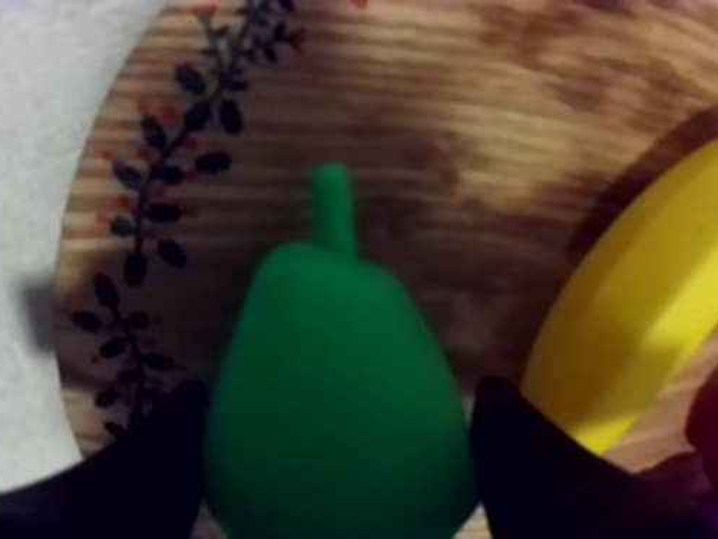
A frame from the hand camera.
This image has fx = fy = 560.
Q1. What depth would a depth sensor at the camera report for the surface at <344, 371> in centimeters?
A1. 9.2 cm.

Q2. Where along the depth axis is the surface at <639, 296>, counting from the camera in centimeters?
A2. 11.1 cm or so.

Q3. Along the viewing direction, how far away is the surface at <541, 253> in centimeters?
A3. Somewhere near 13.7 cm.

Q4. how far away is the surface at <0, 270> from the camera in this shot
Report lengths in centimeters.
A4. 12.3 cm from the camera.

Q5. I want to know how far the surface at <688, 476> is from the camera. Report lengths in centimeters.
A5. It's roughly 17.0 cm from the lens.

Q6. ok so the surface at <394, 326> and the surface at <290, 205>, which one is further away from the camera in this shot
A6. The farther one is the surface at <290, 205>.

